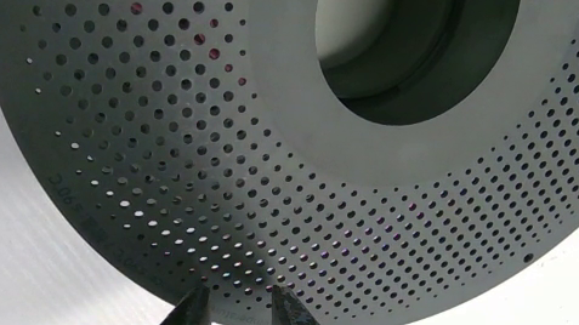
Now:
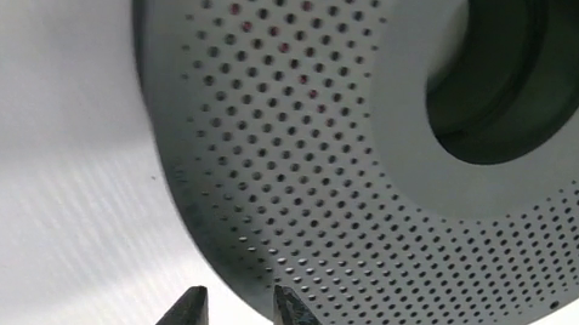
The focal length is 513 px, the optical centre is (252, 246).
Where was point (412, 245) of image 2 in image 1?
[345, 222]
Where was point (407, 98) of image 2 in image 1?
[304, 71]
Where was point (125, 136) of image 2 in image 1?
hidden
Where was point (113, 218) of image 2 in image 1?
[43, 228]
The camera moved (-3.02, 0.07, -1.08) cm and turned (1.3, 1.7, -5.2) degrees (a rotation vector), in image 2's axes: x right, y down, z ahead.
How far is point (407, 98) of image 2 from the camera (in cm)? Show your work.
Same point in image 1: (304, 71)
Lens distortion: small
With the camera's turn undone = (304, 71) rotated by (-1.3, -1.7, 5.2) degrees = (303, 89)
Disparity in x = 303 - 407 = -104 px
Pixels from centre = 303 - 252 = 51 px
Depth = (focal length * move right - pixels from centre * move ahead) / disparity = (513 * (-3.02) - 51 * (-1.08)) / (-104) = (-1549.26 - (-55.08)) / (-104) = -1494.18 / (-104) = 14.4 cm
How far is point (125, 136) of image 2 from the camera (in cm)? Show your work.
Same point in image 1: hidden, so can't triangulate
Depth ~ 19.3 cm
